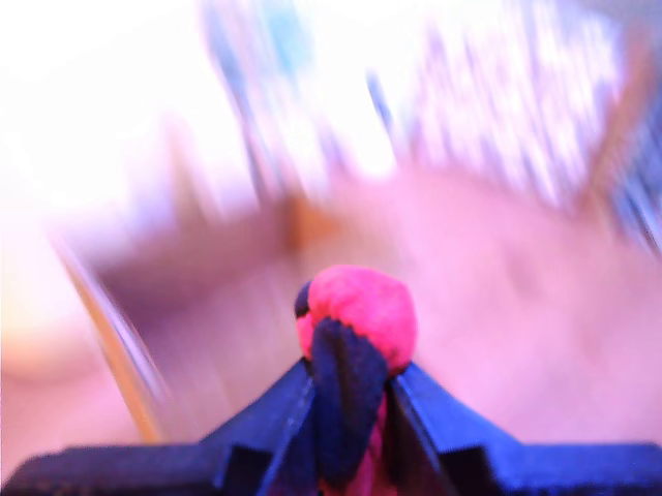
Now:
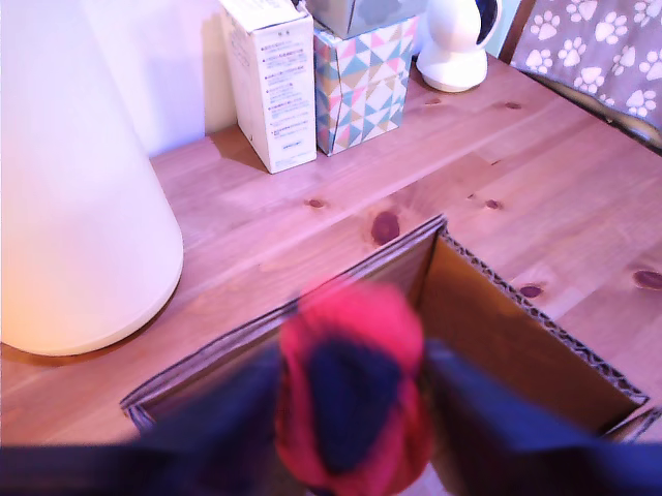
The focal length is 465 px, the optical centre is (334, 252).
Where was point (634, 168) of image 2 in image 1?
[513, 211]
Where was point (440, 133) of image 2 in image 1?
[361, 201]
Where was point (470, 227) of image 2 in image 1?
[381, 257]
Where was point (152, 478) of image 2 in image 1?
on the gripper
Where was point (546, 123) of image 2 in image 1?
[445, 189]
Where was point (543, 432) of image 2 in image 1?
on the gripper
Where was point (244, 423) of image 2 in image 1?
on the gripper
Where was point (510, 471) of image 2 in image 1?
on the gripper
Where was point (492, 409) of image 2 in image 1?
on the gripper
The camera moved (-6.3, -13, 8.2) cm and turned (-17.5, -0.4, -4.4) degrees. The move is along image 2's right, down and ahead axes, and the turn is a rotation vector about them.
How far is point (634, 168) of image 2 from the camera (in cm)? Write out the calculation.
Match in image 1: (513, 211)
Lens distortion: small
With the camera's turn undone = (513, 211) rotated by (17.5, 0.4, 4.4) degrees = (539, 75)
Shift in x = 539 − 634 = -95 px
Pixels from centre = 539 − 334 = 205 px
Depth = (focal length × move right − pixels from centre × move ahead) / shift = (465 × (-6.3) − 205 × 8.2) / (-95) = (-2929.5 − 1681) / (-95) = -4610.5 / (-95) = 48.5 cm
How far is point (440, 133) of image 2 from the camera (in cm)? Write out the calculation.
Match in image 1: (361, 201)
Lens distortion: small
With the camera's turn undone = (361, 201) rotated by (17.5, 0.4, 4.4) degrees = (377, 50)
Shift in y = 50 − 133 = -83 px
Pixels from centre = 50 − 252 = -202 px
Depth = (focal length × move down − pixels from centre × move ahead) / shift = (465 × (-13) − (-202) × 8.2) / (-83) = (-6045 − (-1656.4)) / (-83) = -4388.6 / (-83) = 52.9 cm
